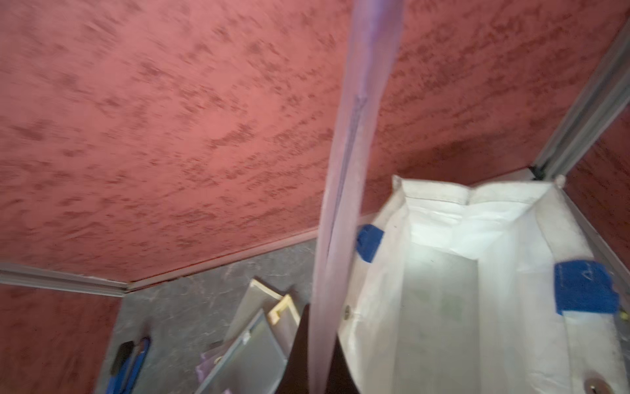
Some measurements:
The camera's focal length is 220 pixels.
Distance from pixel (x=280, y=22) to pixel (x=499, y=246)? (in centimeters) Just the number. 37.0
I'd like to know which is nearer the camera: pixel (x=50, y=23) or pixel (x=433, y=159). pixel (x=50, y=23)
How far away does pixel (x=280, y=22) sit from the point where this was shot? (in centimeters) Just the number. 19.3
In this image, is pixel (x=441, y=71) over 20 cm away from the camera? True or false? True
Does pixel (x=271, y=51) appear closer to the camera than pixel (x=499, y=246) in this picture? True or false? True
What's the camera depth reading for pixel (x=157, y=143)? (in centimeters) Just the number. 28.2
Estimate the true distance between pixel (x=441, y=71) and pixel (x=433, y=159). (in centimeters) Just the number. 15.9
